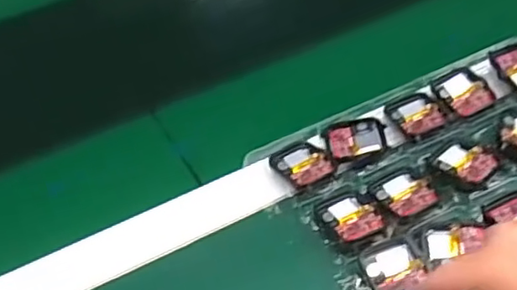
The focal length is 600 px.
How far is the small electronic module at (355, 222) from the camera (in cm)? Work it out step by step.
Edges: (324, 232), (376, 207)
Real size ≈ 3.9 cm
Size in the image = √((376 − 324)² + (232 − 207)²) = 58 px
Depth = focal length × real size / size in the image = 600 × 3.9 / 58 = 40.3 cm
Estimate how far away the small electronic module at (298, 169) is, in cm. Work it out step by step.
Edges: (281, 175), (326, 153)
Real size ≈ 3.6 cm
Size in the image = √((326 − 281)² + (175 − 153)²) = 50 px
Depth = focal length × real size / size in the image = 600 × 3.6 / 50 = 43.2 cm
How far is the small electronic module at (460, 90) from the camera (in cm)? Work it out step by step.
Edges: (449, 73), (478, 113)
Real size ≈ 3.8 cm
Size in the image = √((478 − 449)² + (113 − 73)²) = 49 px
Depth = focal length × real size / size in the image = 600 × 3.8 / 49 = 46.5 cm
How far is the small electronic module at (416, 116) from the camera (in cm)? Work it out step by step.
Edges: (393, 125), (440, 105)
Real size ≈ 3.8 cm
Size in the image = √((440 − 393)² + (125 − 105)²) = 51 px
Depth = focal length × real size / size in the image = 600 × 3.8 / 51 = 44.7 cm
